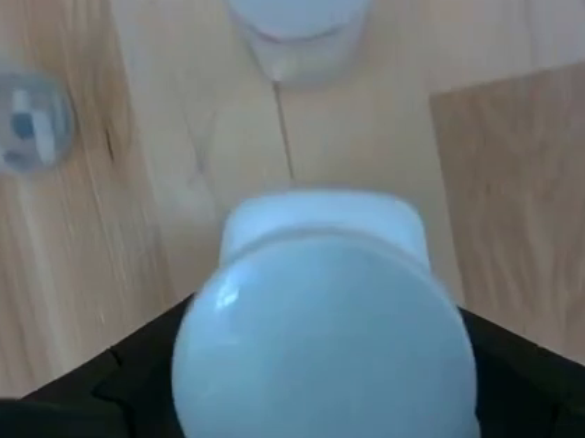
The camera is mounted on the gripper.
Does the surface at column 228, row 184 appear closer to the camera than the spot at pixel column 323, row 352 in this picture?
nope
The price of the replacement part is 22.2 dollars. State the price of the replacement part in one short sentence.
The replacement part costs 22.2 dollars.
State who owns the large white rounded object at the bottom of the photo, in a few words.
Can't tell from the photo.
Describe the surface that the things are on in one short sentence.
They are on a light brown wooden surface.
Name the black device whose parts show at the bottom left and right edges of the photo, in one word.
Gripper
